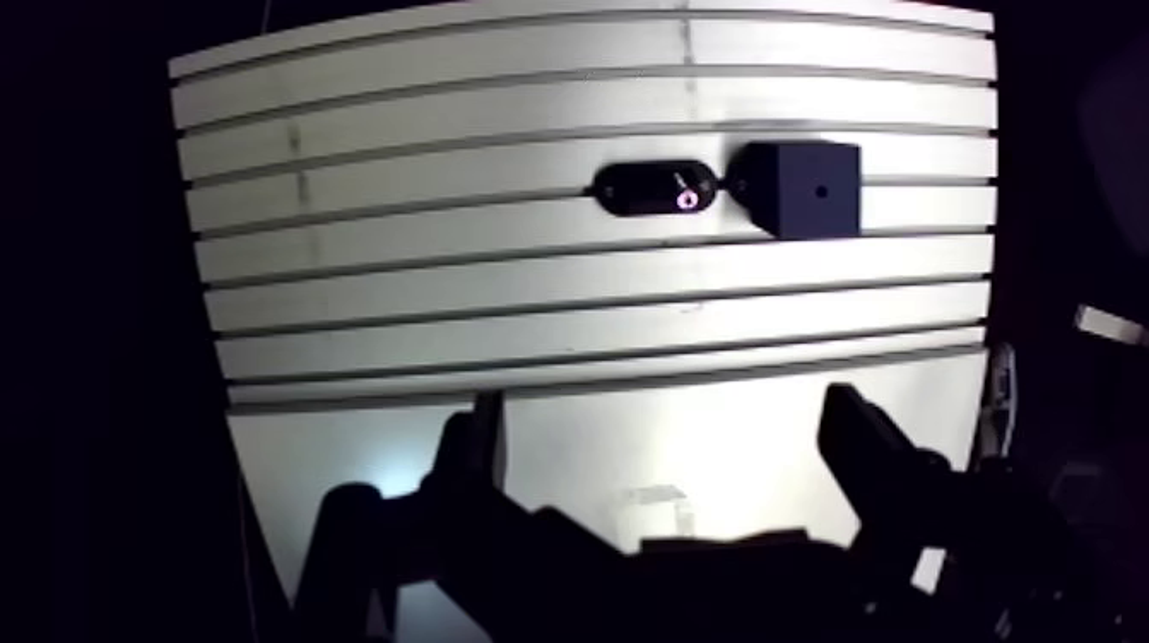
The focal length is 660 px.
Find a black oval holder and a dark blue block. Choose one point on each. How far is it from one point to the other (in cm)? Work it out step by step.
Black oval holder: pixel (640, 185), depth ≈ 53.1 cm
Dark blue block: pixel (792, 207), depth ≈ 48.5 cm
Difference across the image ≈ 11.8 cm
Depth difference = 53.1 - 48.5 = 4.6 cm
Total distance = sqrt(difference across the image^2 + depth difference^2) = sqrt(11.8^2 + 4.6^2) = 12.7 cm
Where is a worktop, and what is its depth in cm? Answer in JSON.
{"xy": [513, 310], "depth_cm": 58.6}
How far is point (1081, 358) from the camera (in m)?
1.653
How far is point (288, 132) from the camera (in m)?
0.528
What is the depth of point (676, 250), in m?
0.567
